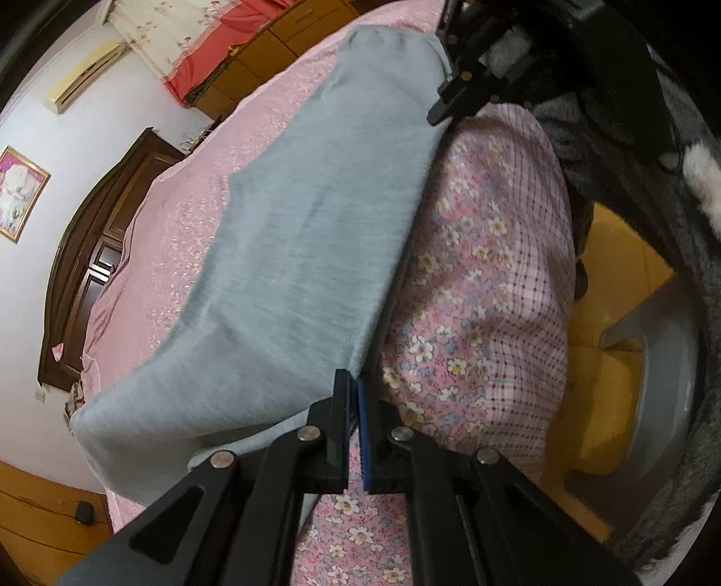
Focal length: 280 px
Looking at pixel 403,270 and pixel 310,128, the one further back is pixel 310,128.
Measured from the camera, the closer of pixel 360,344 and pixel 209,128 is pixel 360,344.
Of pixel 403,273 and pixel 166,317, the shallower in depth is pixel 403,273.
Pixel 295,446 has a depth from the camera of 6.8 centimeters.
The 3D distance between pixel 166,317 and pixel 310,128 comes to 25.2 centimeters.
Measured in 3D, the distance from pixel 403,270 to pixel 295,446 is 9.0 centimeters.
